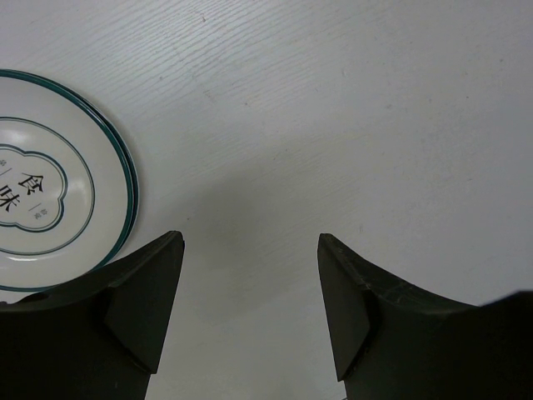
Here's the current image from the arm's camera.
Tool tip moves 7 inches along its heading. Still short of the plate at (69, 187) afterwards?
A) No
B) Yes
A
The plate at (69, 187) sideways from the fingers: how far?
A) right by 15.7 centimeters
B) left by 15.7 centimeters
B
